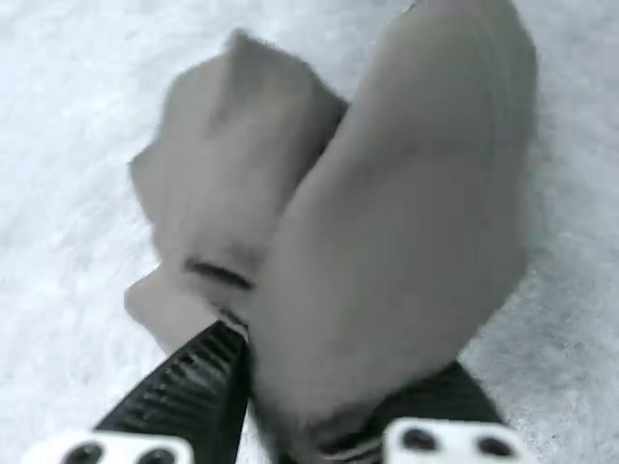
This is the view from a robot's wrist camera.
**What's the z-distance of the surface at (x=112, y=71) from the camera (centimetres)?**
It's 22.4 cm away.

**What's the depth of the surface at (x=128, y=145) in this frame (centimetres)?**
Depth: 23.4 cm.

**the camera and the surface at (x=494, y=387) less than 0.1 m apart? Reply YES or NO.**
NO

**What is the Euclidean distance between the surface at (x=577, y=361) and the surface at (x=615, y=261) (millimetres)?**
That's roughly 61 mm.

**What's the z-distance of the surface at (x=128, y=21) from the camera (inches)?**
It's 8.6 in away.

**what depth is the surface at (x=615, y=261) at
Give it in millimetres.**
Depth: 235 mm.

